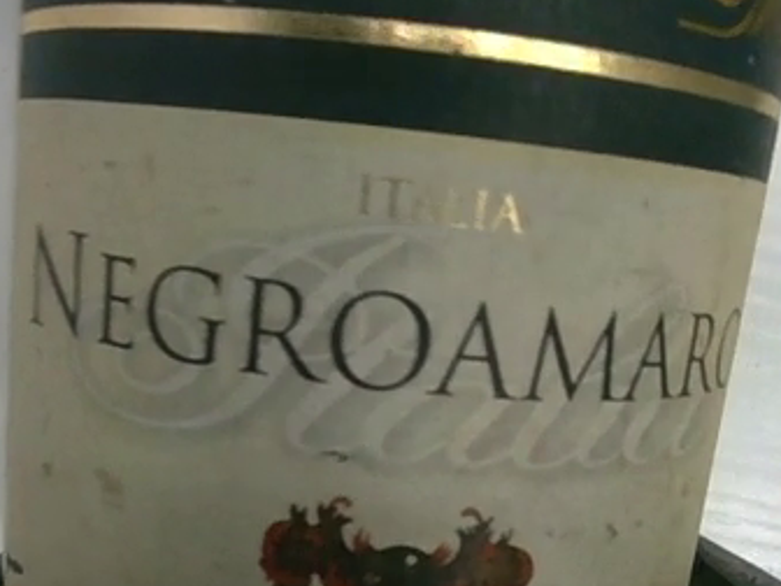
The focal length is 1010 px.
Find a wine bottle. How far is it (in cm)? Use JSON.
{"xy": [405, 82], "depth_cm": 7.7}
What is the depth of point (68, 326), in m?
0.089
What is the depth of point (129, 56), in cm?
8.1
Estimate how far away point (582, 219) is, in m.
0.083
